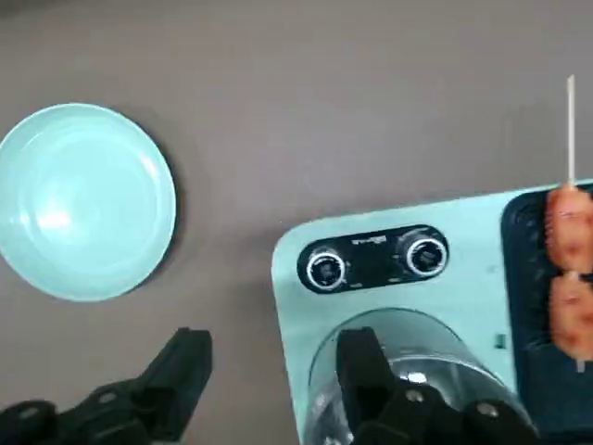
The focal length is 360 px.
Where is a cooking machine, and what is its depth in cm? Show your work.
Position in the image: (389, 279)
Edges: (284, 354), (548, 315)
Span in the image = sqrt((548 - 284)**2 + (354 - 315)**2) = 267 px
Real span ~ 23.9 cm
Depth = focal length * real span / span in the image = 360 * 23.9 / 267 = 32.2 cm
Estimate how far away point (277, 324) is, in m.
0.385
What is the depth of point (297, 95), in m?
0.361
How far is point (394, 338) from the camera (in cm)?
26.8
